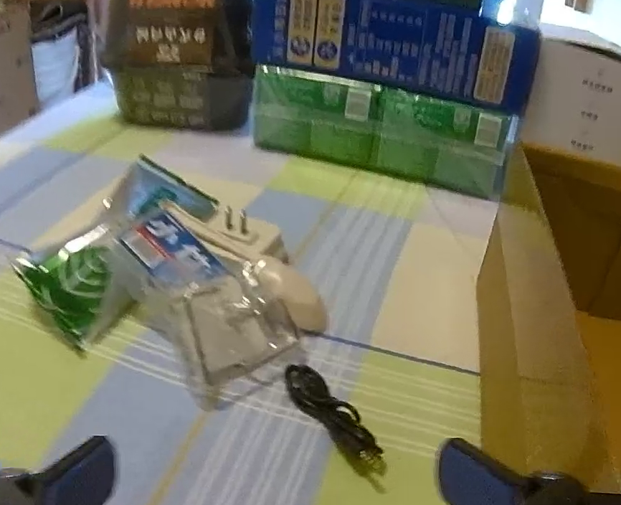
Between point (390, 251) and point (193, 431), the one that lies farther from the camera is point (390, 251).
Looking at point (220, 365) and point (372, 247), the one further back is point (372, 247).
distance from point (561, 497) to point (113, 417) is roughly 26.1cm
The real-world distance between point (432, 8) and point (390, 251) is approximately 23.1cm.
Point (193, 431) and point (372, 247) are 22.6cm apart.
